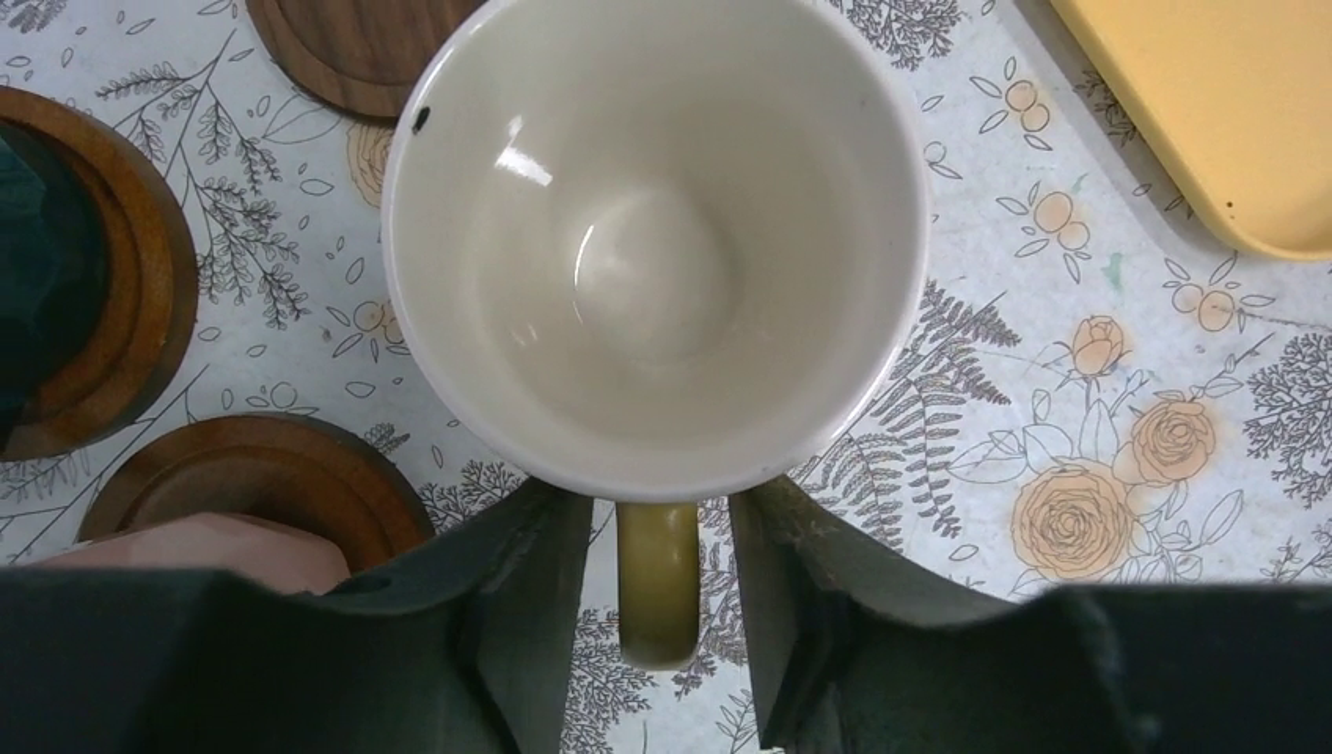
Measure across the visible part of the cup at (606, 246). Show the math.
Real size ≈ 7.8 cm
Edge pixels: (407, 105), (852, 420)
Apparent size = √((852 − 407)² + (420 − 105)²) = 545 px
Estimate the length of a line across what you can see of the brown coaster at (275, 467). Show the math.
Real size ≈ 9.1 cm
Edge pixels: (119, 469), (423, 506)
Apparent size = √((423 − 119)² + (506 − 469)²) = 306 px
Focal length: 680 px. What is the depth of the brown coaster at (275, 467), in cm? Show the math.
Distance = focal length × real size ÷ apparent size = 680 × 9.1 ÷ 306 = 20.2 cm
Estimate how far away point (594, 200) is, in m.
0.13
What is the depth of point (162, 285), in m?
0.20
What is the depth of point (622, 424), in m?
0.12
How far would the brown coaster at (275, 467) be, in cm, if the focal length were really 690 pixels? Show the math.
Distance = focal length × real size ÷ apparent size = 690 × 9.1 ÷ 306 = 20.5 cm
